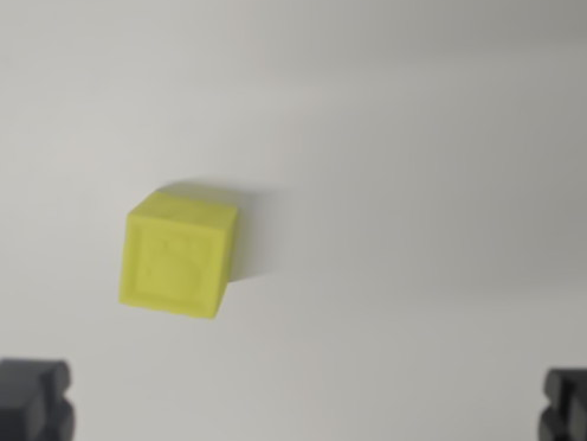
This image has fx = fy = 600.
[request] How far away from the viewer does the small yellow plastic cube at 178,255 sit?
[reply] 33.3 centimeters
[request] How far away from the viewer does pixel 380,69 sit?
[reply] 34.7 centimeters
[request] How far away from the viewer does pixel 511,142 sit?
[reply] 35.5 centimeters
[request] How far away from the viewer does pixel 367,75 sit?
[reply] 34.8 centimeters
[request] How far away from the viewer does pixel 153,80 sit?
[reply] 35.6 centimeters
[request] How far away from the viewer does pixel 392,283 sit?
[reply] 38.4 centimeters
